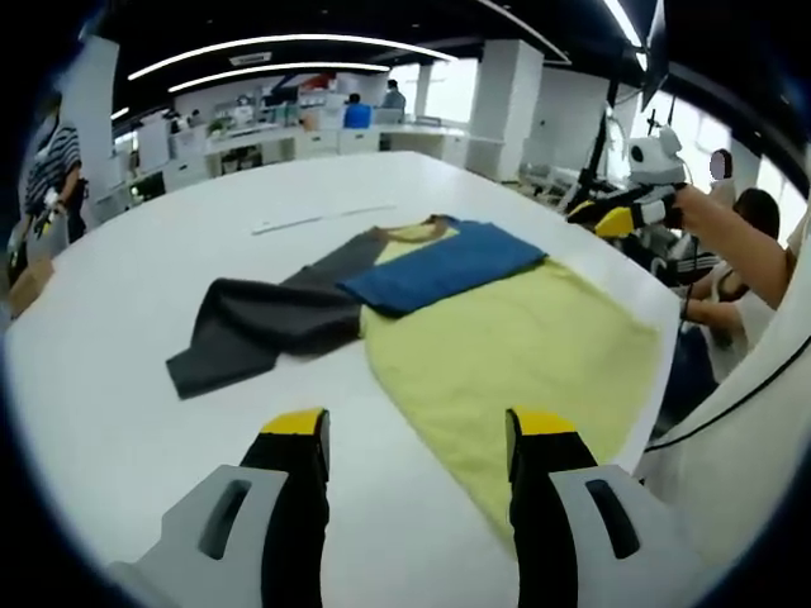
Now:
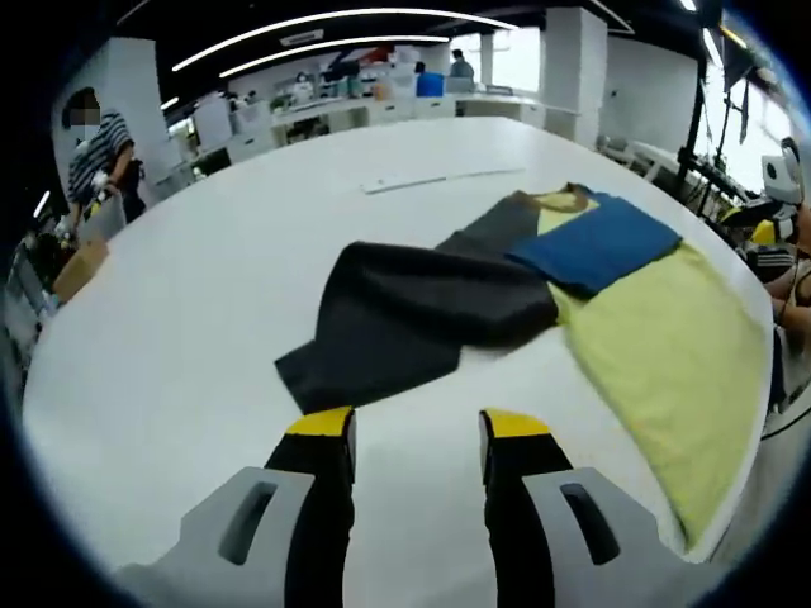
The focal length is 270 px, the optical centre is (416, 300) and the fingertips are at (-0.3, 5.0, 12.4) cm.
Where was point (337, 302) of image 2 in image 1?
[206, 321]
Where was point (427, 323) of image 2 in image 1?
[258, 337]
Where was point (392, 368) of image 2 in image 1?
[231, 366]
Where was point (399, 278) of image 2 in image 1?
[246, 304]
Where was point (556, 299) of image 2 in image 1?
[362, 318]
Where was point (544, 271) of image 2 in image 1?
[361, 296]
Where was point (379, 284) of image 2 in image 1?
[230, 309]
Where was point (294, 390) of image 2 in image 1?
[176, 383]
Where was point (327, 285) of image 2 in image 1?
[200, 310]
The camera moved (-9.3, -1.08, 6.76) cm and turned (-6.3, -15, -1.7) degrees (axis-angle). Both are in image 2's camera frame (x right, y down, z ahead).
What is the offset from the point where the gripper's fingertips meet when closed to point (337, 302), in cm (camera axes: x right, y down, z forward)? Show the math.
In image 1: (206, 321)
Lens distortion: too large to triangulate
Estimated depth ≈ 19.1 cm
Right of the camera = (x − centre x) × depth / focal length = (337 − 416) × 19.1 / 270 = -5.6 cm
Down from the camera = (y − centre y) × depth / focal length = (302 − 300) × 19.1 / 270 = 0.1 cm
From the fingertips = (right, down, depth) − fingertips = (-5.6, 0.1, 19.1) − (-0.3, 5.0, 12.4) = (-5.3, -4.9, 6.7) cm
Between the fingers? no
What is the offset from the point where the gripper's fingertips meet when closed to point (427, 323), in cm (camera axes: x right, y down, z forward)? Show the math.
In image 1: (258, 337)
Lens distortion: too large to triangulate
Estimated depth ≈ 18.1 cm
Right of the camera = (x − centre x) × depth / focal length = (427 − 416) × 18.1 / 270 = 0.7 cm
Down from the camera = (y − centre y) × depth / focal length = (323 − 300) × 18.1 / 270 = 1.5 cm
From the fingertips = (right, down, depth) − fingertips = (0.7, 1.5, 18.1) − (-0.3, 5.0, 12.4) = (1.0, -3.5, 5.7) cm
Between the fingers? no
